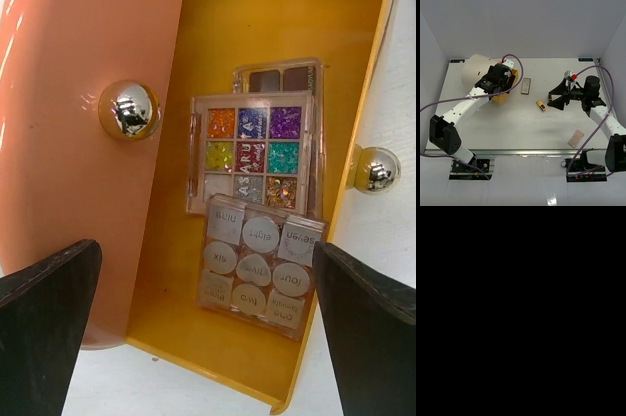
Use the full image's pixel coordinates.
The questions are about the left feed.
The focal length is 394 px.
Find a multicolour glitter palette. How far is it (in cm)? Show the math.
Pixel: (251, 153)
Edges: (193, 152), (309, 152)
Size in pixels = 309 - 193 = 116 px
Real size: about 6.8 cm
Depth = focal length * real size / size in pixels = 394 * 6.8 / 116 = 23.1 cm
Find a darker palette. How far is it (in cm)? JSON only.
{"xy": [278, 74], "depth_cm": 22.4}
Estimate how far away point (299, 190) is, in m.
0.21
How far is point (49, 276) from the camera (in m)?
0.11
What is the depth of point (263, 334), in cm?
21.0
